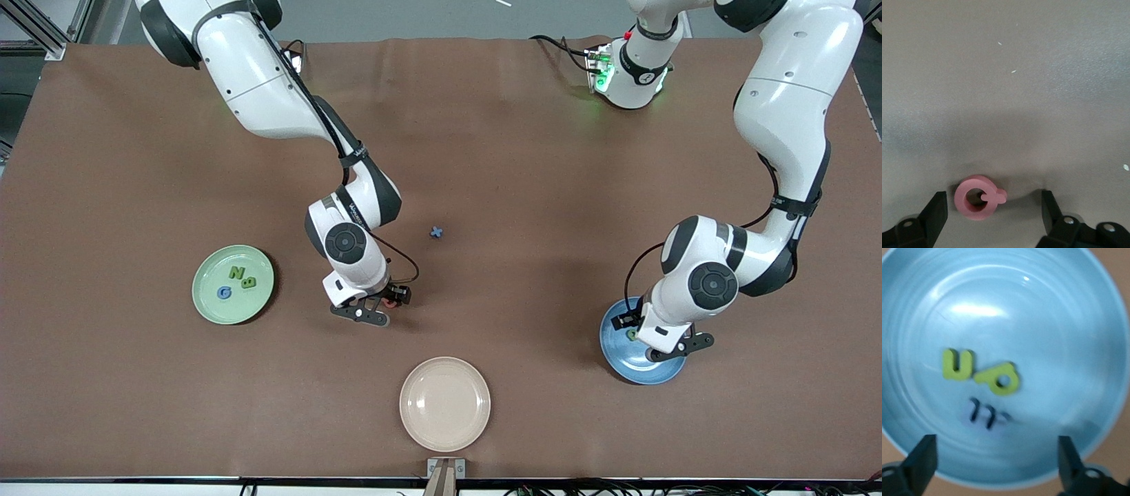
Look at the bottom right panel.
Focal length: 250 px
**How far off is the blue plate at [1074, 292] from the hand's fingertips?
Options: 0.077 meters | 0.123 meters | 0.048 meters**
0.123 meters

